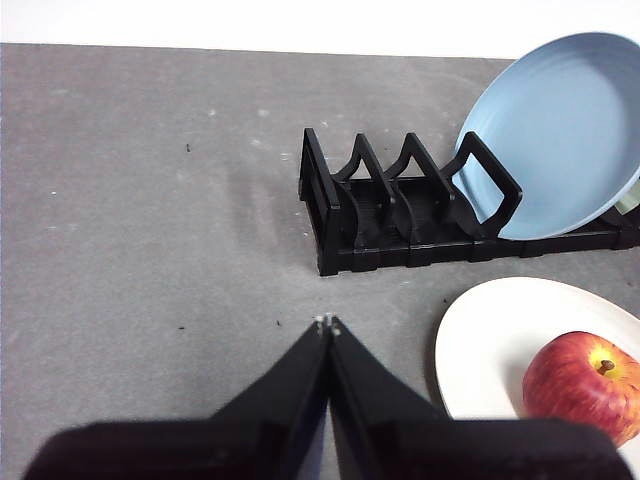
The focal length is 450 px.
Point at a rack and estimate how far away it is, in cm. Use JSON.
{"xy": [387, 219], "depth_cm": 37.9}
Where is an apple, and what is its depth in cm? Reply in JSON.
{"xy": [581, 380], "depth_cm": 27.1}
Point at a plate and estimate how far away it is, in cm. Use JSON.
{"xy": [492, 332], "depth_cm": 35.5}
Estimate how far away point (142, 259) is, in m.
0.380
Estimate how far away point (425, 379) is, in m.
0.332
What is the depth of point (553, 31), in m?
0.795
